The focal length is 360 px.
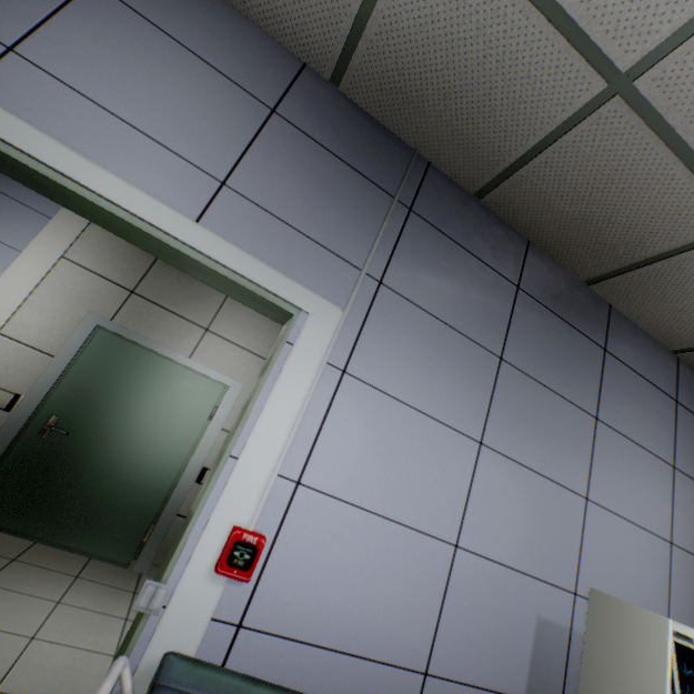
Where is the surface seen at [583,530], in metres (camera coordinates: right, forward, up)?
(1.30, 1.95, -1.01)

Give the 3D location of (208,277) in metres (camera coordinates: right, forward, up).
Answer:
(-0.59, 1.52, 0.30)

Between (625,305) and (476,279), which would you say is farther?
(625,305)

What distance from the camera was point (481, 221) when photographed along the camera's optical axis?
2.11m

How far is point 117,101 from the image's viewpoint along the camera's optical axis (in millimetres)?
1397

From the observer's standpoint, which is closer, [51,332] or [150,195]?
[150,195]

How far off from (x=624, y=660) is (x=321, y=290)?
5.92 ft

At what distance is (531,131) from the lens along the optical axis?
1.69 m

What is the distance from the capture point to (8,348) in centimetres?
362

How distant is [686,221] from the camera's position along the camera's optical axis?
5.87 ft

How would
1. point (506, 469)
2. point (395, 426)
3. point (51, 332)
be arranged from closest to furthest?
point (395, 426), point (506, 469), point (51, 332)

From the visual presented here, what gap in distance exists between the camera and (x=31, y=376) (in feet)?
12.0

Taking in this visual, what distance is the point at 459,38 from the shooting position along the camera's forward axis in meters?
1.48

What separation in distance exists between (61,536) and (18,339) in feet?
6.68

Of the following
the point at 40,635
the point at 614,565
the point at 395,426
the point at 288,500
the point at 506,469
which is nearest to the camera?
the point at 288,500

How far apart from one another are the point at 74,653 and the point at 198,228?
9.06ft

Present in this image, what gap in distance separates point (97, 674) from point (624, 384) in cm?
377

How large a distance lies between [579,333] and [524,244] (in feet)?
2.20

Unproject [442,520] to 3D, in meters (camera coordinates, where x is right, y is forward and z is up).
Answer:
(0.43, 1.61, -0.79)

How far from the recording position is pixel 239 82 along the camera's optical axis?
163 cm

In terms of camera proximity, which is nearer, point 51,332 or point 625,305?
point 625,305

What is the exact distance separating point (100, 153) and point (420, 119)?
1.47 meters

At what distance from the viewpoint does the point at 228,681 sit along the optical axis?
105 cm
